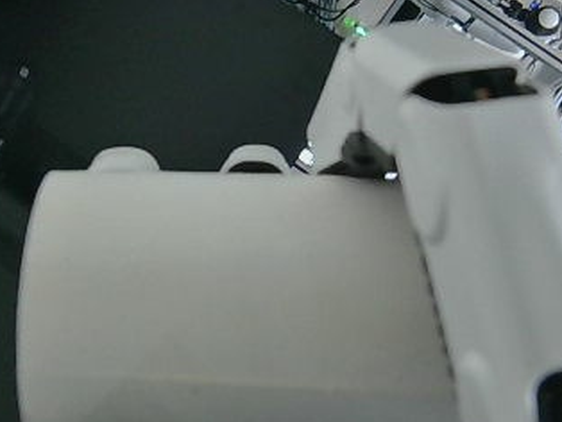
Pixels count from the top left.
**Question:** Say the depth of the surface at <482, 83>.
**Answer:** Around 4.4in

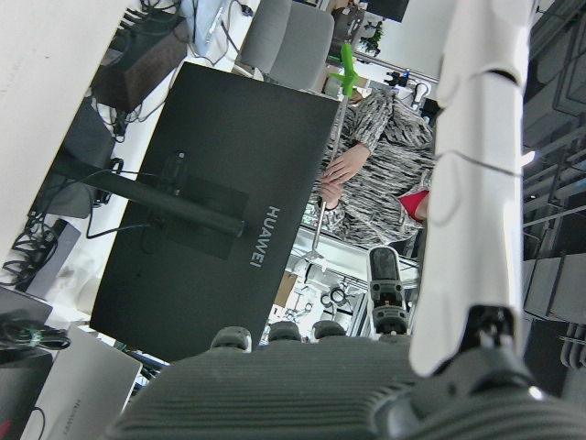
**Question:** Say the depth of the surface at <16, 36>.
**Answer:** Around 18.0in

